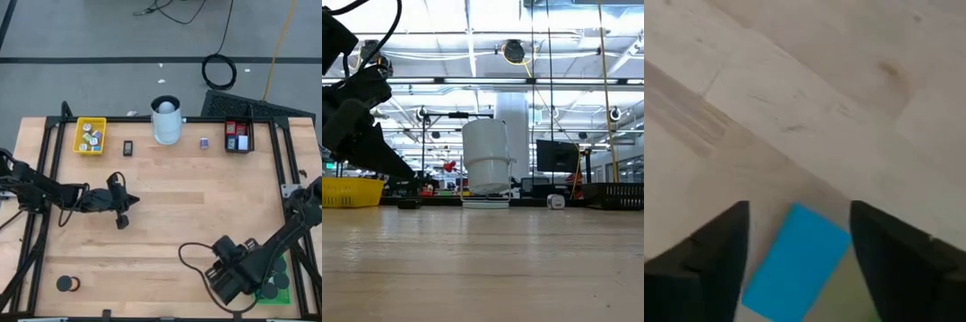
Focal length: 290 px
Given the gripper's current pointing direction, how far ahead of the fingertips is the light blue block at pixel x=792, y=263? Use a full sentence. Only counting the approach direction, the light blue block at pixel x=792, y=263 is forward of the fingertip plane by 39 mm.
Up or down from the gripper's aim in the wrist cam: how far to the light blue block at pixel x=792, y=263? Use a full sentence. In the gripper's own frame, the light blue block at pixel x=792, y=263's up/down displacement from the approach line is 56 mm down.
